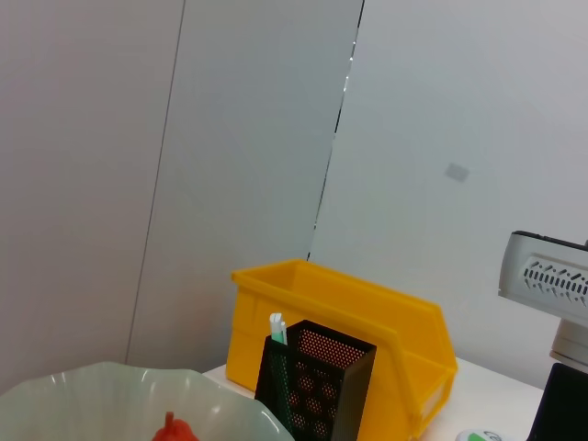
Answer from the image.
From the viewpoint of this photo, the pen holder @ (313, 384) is 0.423 metres away.
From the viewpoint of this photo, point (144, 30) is 0.489 metres away.
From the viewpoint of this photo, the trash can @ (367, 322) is 0.495 metres away.
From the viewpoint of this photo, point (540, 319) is 0.791 metres away.
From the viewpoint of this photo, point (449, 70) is 0.814 metres away.
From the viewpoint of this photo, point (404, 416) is 0.491 metres away.
